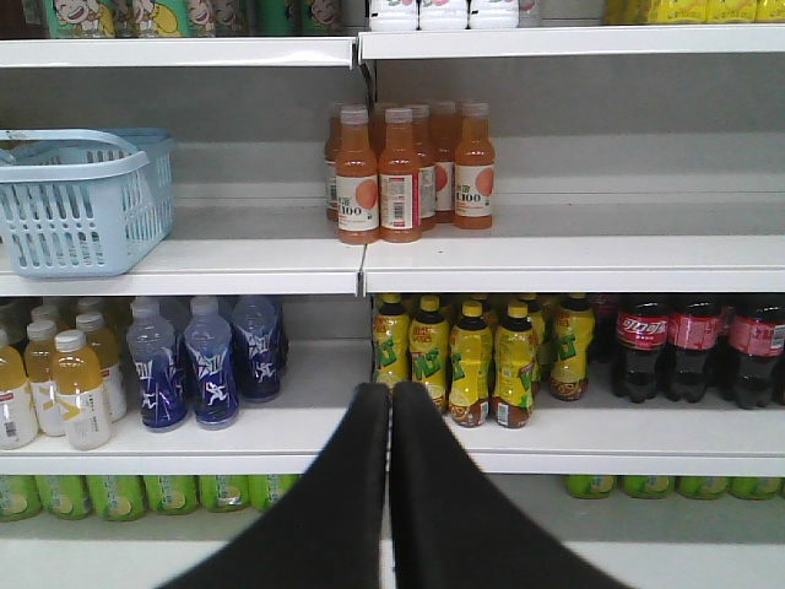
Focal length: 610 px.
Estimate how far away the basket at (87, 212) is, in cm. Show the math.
Actual size ≈ 19.0 cm
Edges: (87, 130), (87, 276)
Size in the image = 276 - 130 = 146 px
Distance = focal length × actual size / size in the image = 610 × 19.0 / 146 = 79.4 cm
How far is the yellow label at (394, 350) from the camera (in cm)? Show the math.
Actual size ≈ 5.4 cm
Edges: (374, 350), (406, 350)
Size in the image = 406 - 374 = 32 px
Distance = focal length × actual size / size in the image = 610 × 5.4 / 32 = 102.9 cm
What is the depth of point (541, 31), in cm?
69.8
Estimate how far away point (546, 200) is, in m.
1.133
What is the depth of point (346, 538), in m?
0.067
